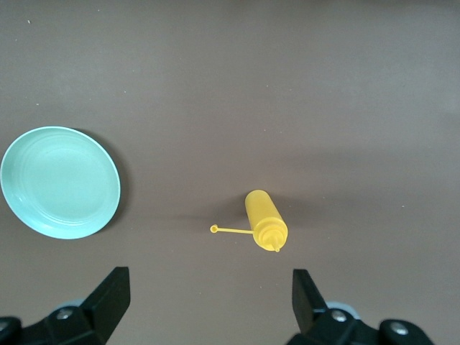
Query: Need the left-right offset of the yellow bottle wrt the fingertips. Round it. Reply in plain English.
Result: The lateral offset of the yellow bottle from the gripper fingertips is 6 centimetres to the right.
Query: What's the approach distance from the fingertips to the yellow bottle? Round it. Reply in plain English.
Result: The approach depth from the fingertips to the yellow bottle is about 20 centimetres.
